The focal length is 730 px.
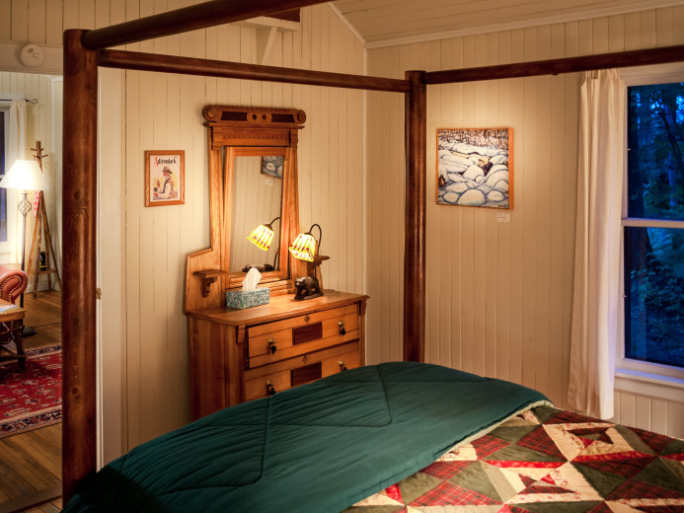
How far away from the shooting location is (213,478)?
197 cm

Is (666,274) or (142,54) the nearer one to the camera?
(142,54)

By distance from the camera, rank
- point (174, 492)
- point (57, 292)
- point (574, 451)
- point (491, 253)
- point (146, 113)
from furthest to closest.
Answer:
point (57, 292), point (491, 253), point (146, 113), point (574, 451), point (174, 492)

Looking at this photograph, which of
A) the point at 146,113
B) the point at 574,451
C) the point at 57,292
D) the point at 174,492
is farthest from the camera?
the point at 57,292

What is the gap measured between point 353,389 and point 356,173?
258 centimetres

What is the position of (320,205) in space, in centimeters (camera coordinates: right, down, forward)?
(-14, -33, 481)

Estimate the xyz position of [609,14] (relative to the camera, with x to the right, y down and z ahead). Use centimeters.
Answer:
(141, -128, 387)

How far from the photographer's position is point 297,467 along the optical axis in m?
2.04

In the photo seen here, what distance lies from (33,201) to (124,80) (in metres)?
5.06

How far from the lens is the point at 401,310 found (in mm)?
5023

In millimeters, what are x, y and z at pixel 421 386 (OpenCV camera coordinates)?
(299, 486, 2743)

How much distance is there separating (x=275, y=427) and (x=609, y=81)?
2665mm

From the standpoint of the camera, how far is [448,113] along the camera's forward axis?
4620 millimetres

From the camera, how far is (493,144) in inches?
174

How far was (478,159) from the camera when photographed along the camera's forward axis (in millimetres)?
4506

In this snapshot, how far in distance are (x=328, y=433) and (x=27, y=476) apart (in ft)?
7.84

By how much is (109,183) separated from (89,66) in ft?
4.69

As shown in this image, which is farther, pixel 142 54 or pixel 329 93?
pixel 329 93

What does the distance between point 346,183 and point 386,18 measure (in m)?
1.10

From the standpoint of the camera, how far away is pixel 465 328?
4681mm

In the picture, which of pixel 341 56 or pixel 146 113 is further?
pixel 341 56

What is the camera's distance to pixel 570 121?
4.09 m

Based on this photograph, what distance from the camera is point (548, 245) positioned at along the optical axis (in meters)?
4.25
